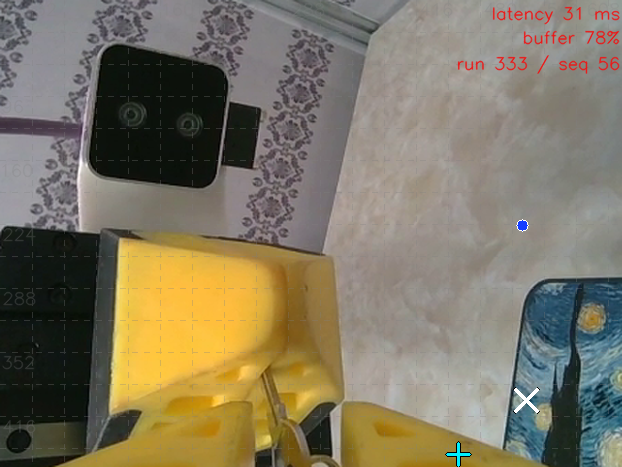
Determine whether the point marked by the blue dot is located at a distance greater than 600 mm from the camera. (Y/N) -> N
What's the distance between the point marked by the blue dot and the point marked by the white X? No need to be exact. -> 173 mm
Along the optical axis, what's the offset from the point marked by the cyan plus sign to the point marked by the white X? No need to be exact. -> 172 mm
